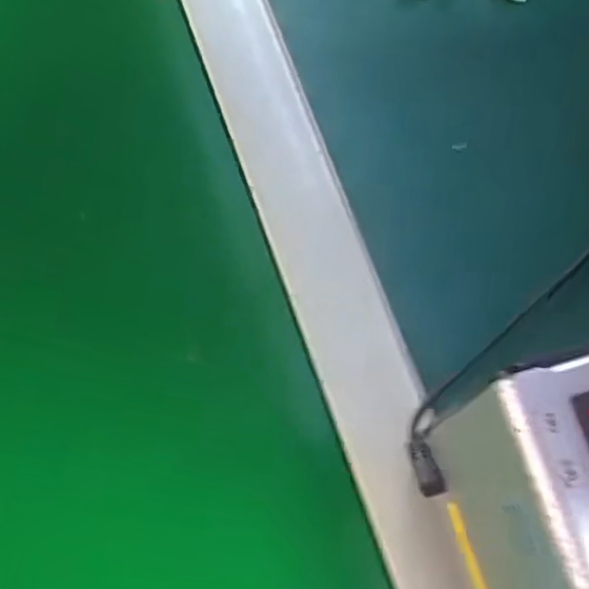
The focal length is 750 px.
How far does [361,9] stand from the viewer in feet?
1.316

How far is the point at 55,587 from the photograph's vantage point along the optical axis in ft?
2.294

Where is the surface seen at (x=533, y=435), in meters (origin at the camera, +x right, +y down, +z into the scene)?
(0.060, 0.035, 0.183)

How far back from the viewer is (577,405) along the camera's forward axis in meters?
0.183

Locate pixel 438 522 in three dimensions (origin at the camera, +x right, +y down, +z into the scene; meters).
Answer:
(0.062, 0.097, 0.314)

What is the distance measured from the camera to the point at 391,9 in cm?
40.0

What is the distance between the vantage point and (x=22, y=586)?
67.8 cm

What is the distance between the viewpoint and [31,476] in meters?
0.737

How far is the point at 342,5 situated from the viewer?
1.321 feet

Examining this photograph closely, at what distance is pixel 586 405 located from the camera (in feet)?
0.602

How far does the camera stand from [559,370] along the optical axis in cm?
18.7

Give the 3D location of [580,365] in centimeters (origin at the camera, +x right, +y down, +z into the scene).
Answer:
(7.3, 1.8, 18.7)
